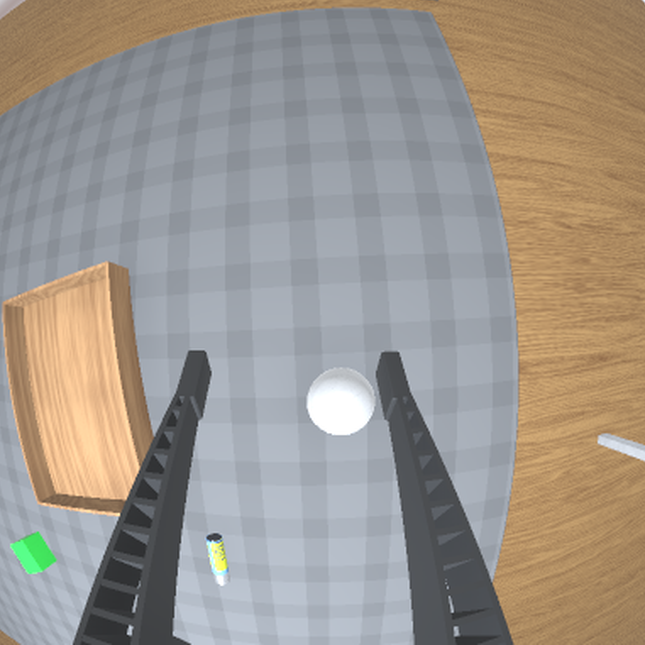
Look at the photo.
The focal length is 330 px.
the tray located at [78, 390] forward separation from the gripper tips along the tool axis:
6.6 cm
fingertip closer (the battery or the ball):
the ball
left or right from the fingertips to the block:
left
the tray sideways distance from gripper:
19.9 cm left
